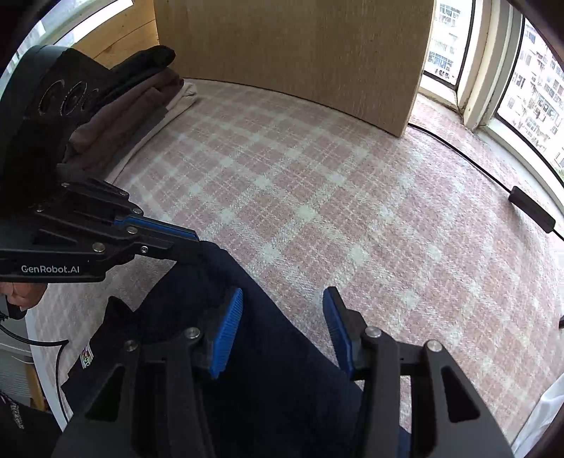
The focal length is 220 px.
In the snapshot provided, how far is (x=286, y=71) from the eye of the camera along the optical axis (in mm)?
204

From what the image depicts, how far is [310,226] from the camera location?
0.493 ft

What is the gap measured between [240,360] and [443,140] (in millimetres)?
268

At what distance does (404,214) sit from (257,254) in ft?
0.367

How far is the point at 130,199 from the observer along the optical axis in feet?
0.640

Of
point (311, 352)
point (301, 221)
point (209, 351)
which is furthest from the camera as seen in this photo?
point (301, 221)

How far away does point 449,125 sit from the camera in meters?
0.177

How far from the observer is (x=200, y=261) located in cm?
14.6

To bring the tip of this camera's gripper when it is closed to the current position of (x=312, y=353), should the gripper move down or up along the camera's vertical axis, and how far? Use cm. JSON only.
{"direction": "down", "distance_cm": 3.3}

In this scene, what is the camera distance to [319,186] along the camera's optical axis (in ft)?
0.535

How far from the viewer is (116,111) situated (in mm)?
155

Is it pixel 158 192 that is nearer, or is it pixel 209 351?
pixel 209 351

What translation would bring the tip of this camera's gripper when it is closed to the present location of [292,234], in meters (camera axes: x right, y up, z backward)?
(0.005, 0.037, -0.021)

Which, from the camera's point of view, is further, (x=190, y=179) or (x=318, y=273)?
(x=190, y=179)

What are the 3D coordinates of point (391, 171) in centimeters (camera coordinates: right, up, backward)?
(9.1, 5.3, -16.0)

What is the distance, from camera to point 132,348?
0.200 feet

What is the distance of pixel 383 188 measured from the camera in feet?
0.506

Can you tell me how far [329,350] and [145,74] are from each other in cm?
31.7

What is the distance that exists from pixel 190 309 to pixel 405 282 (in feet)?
0.475

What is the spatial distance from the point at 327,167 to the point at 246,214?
7.6 centimetres

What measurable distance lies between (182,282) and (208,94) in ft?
0.923

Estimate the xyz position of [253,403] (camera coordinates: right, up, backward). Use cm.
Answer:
(-1.8, -10.3, -10.3)

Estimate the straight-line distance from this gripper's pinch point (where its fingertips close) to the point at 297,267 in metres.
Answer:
0.021

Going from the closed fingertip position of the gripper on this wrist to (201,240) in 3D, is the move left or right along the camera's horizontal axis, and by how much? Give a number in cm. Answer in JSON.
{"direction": "left", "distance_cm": 6.4}

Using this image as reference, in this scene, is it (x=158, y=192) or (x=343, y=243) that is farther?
(x=158, y=192)

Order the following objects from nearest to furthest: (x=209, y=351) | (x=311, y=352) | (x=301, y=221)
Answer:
(x=209, y=351)
(x=311, y=352)
(x=301, y=221)

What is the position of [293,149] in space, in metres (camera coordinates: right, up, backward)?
(0.010, 0.076, -0.184)
